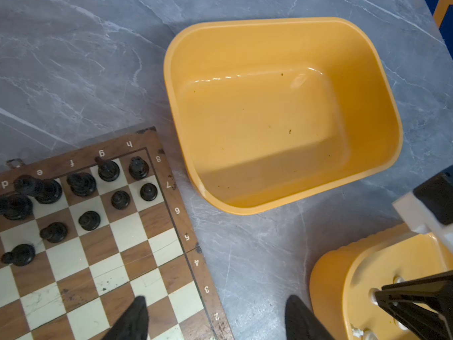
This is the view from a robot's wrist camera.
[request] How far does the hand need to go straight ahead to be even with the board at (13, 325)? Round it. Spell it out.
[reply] Five centimetres
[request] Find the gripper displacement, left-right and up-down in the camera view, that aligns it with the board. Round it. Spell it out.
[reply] Left sixteen centimetres, down eight centimetres
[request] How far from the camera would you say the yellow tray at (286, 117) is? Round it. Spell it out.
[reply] Twenty-eight centimetres
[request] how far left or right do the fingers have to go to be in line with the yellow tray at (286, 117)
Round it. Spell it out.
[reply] Right nine centimetres
